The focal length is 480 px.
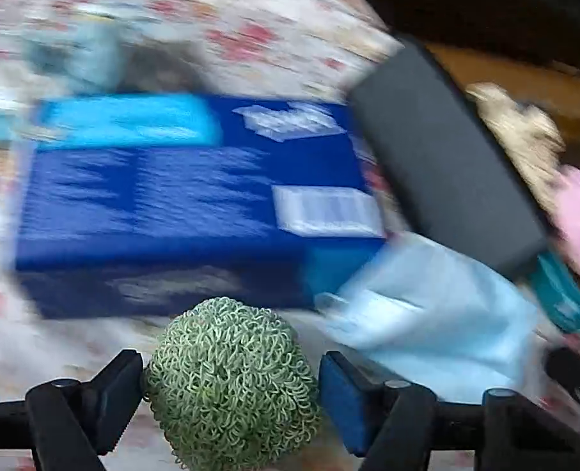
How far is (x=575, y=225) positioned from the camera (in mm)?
278

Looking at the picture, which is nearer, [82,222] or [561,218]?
[82,222]

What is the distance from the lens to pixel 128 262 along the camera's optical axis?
0.542 ft

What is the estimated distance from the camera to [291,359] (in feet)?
0.43

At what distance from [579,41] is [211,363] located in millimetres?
1497

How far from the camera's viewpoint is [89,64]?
0.19 metres

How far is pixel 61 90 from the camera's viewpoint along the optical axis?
199 millimetres

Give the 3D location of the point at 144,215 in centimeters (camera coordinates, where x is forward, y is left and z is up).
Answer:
(17.0, 5.3, 0.7)

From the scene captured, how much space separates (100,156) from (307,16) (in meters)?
0.26

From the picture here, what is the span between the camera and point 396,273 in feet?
0.53

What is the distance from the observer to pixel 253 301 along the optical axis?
0.673 ft

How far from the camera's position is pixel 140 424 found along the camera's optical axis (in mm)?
181

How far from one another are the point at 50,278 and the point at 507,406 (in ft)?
0.52

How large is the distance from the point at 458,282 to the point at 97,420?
0.12m

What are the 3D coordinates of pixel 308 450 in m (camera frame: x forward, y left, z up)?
(0.194, -0.010, -0.093)

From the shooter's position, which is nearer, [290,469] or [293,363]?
[293,363]

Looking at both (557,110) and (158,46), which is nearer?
(158,46)

